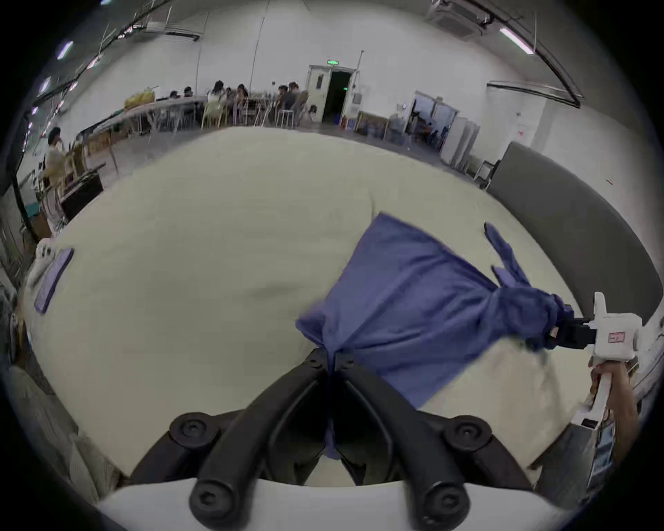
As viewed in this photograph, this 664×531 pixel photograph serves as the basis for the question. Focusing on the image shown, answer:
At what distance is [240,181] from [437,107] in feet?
26.627

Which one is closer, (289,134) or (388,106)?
(289,134)

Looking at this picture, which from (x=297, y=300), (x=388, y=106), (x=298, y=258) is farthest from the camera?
(x=388, y=106)

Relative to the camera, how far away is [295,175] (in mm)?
477

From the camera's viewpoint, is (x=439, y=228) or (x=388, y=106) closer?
(x=439, y=228)

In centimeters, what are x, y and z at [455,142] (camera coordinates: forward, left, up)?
(482.3, -408.3, 410.8)

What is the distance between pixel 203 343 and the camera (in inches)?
6.44

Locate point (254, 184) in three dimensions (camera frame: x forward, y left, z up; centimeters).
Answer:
(40.3, 17.9, 18.7)

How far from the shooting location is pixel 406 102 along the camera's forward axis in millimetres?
4725

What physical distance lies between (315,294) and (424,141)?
27.594 feet

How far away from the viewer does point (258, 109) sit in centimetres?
369.1

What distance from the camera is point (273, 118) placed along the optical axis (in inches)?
154.90

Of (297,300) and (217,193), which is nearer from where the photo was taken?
(297,300)

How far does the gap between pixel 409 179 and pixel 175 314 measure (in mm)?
792

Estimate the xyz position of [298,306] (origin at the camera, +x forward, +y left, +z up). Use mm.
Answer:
(218, 38, -46)

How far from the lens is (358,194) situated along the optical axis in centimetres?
45.8

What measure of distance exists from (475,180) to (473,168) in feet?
3.404

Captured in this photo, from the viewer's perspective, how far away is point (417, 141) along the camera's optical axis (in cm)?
612.2

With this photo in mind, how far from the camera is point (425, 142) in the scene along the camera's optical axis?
239.95 inches

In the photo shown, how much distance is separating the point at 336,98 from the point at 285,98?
2545 millimetres

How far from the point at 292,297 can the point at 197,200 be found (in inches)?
11.91

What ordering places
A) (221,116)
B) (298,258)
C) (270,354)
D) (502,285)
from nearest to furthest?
(270,354) → (298,258) → (502,285) → (221,116)

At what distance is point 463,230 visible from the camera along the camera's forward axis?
1.531 feet
